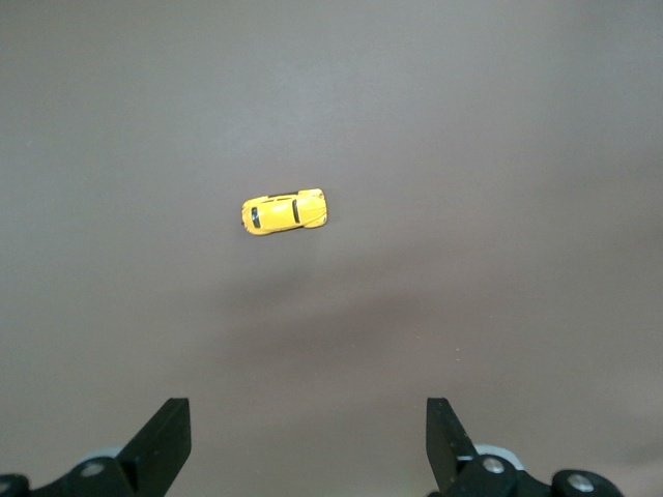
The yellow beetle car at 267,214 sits 13.5 inches from the gripper's fingertips.
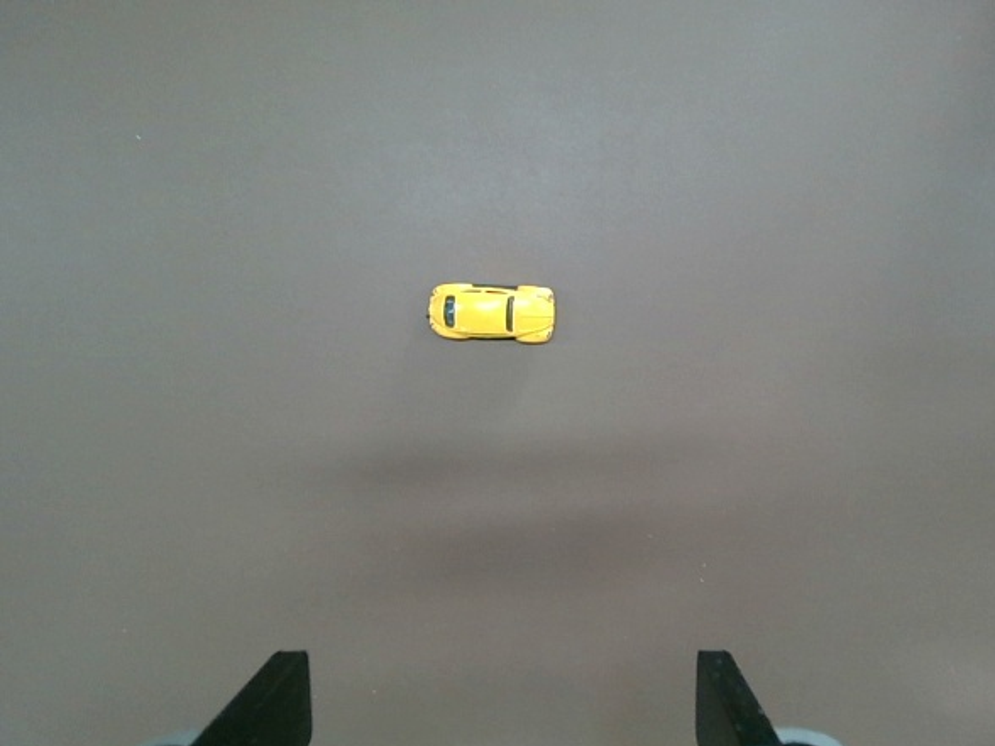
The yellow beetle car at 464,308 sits 15.8 inches from the gripper's fingertips.
